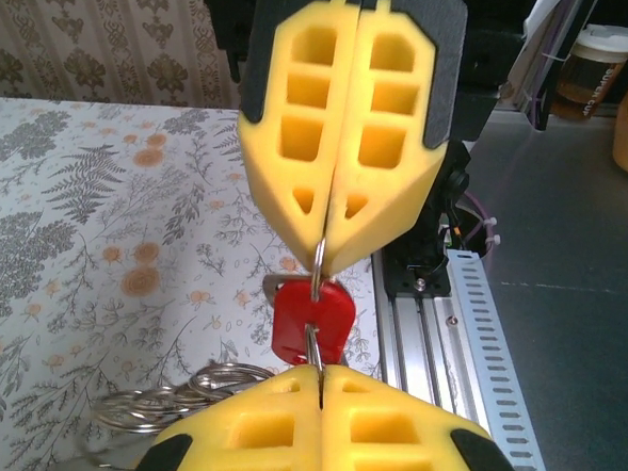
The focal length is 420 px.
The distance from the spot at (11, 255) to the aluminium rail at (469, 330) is 51.0 cm.
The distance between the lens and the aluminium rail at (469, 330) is 43.2 cm.
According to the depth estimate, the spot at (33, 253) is 46.7 cm from the camera.
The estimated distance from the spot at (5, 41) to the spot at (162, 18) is 27.3 cm.
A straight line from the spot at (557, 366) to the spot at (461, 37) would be 41.5 cm long.
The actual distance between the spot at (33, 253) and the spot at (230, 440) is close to 50.2 cm.
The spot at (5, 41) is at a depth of 67.0 cm.
